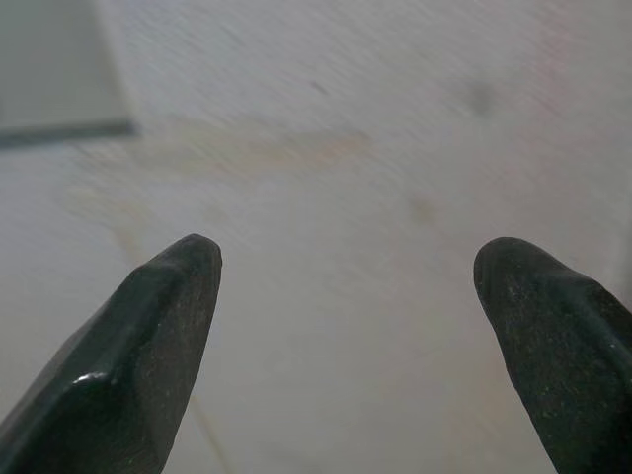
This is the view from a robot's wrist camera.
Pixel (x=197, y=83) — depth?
20.2 cm
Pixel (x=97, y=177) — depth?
23.4 cm
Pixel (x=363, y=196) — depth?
22.3 cm
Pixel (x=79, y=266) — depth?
27.0 cm
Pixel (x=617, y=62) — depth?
17.8 cm
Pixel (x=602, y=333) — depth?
6.2 cm
